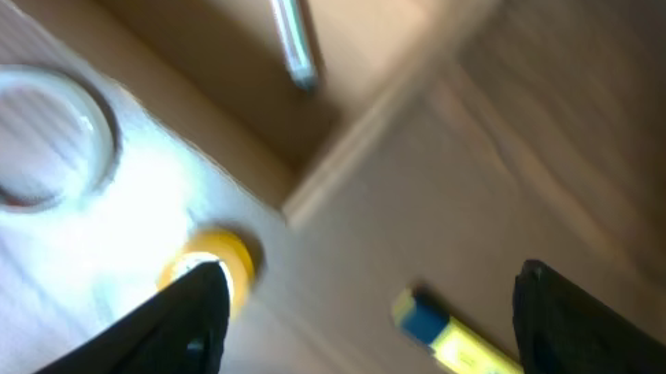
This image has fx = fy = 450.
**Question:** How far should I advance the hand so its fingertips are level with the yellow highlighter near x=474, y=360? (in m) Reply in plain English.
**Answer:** The forward offset of the yellow highlighter near x=474, y=360 from the gripper's fingertips along the gripper's pointing direction is 0.134 metres.

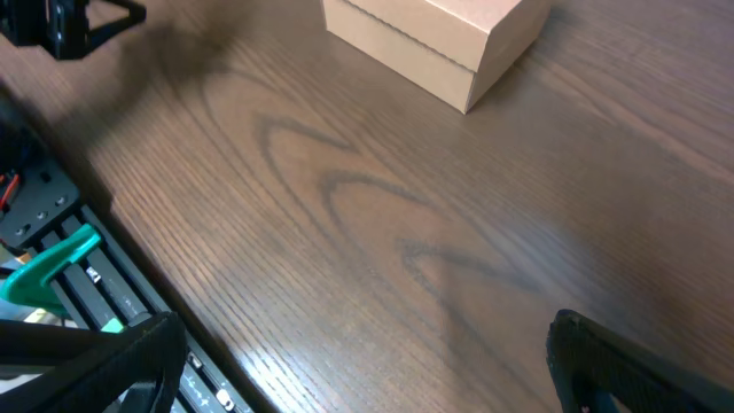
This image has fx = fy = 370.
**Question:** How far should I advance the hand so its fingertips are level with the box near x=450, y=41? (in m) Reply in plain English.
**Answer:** The forward offset of the box near x=450, y=41 from the gripper's fingertips along the gripper's pointing direction is 0.257 metres.

